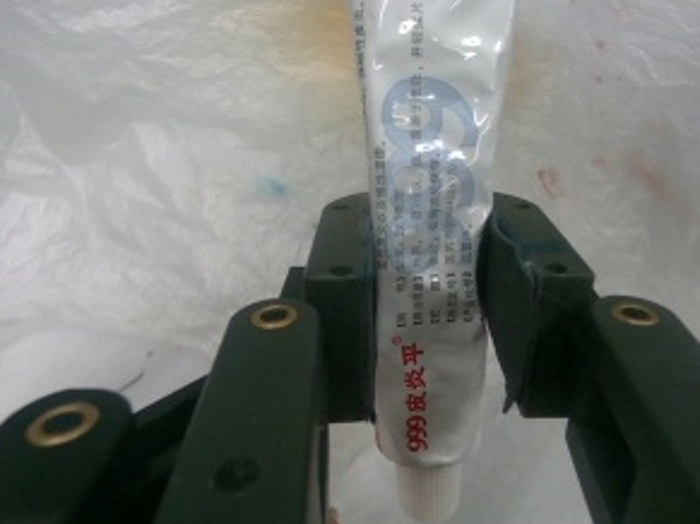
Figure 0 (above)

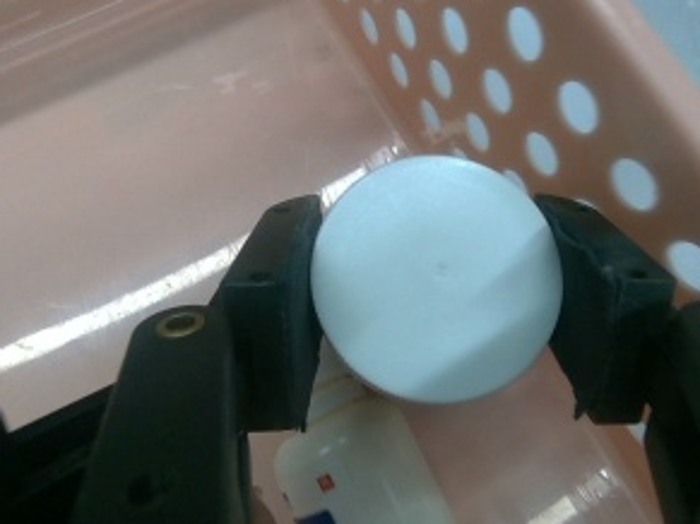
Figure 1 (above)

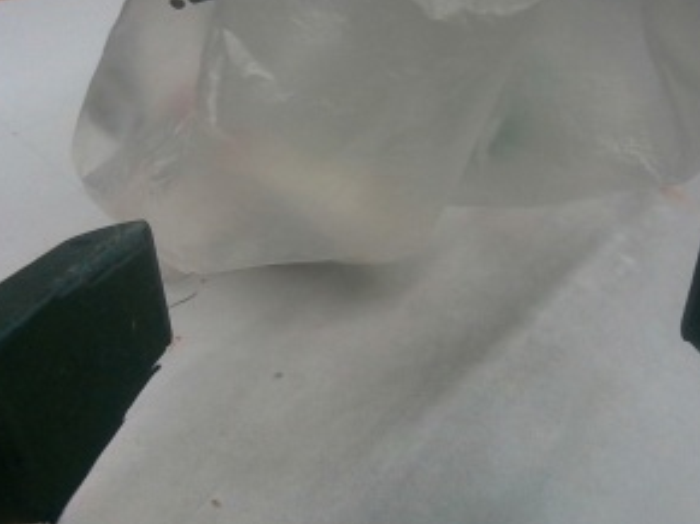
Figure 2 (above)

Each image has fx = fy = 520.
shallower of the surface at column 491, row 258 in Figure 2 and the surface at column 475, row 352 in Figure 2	the surface at column 475, row 352 in Figure 2
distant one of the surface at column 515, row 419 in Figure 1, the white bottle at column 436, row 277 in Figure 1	the surface at column 515, row 419 in Figure 1
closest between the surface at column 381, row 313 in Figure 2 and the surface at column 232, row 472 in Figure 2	the surface at column 232, row 472 in Figure 2
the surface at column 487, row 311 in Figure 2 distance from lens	17.5 centimetres
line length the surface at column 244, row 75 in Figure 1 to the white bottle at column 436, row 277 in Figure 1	10.7 centimetres
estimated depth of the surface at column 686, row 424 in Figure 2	14.5 centimetres
